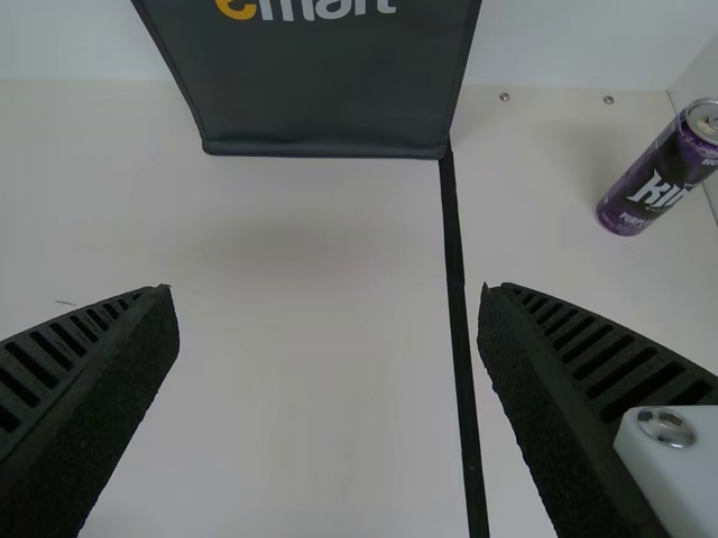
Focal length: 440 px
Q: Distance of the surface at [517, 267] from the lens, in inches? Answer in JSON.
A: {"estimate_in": 18.9}
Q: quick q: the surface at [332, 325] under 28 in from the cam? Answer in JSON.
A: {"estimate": true}
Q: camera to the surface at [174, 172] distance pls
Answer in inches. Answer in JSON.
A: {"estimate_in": 20.7}
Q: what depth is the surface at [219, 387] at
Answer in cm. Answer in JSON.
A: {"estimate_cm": 42.1}
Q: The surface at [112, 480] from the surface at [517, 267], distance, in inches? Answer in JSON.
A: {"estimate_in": 17.5}
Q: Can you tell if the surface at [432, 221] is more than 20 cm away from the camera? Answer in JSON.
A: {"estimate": true}
